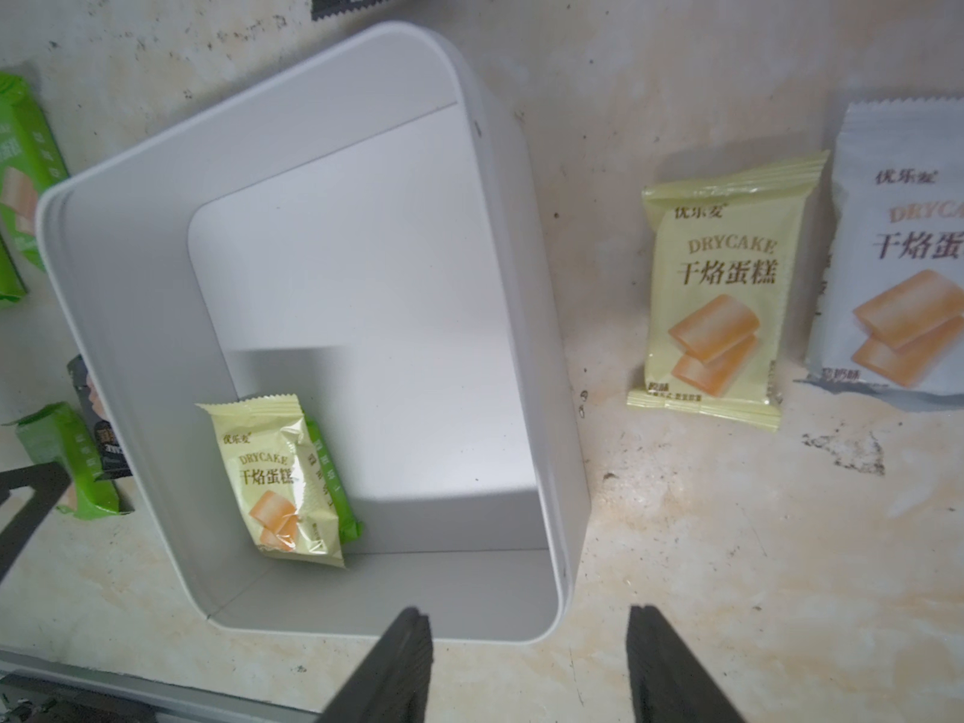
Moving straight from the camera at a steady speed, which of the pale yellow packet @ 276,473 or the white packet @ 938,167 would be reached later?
the pale yellow packet
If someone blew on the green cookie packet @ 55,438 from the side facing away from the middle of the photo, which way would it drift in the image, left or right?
right
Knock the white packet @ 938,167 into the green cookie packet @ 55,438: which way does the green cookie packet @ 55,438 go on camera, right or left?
left
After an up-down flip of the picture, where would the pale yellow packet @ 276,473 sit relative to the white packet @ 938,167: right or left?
left
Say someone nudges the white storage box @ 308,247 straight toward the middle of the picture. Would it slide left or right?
right
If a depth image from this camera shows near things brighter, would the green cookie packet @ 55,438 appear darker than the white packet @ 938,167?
yes
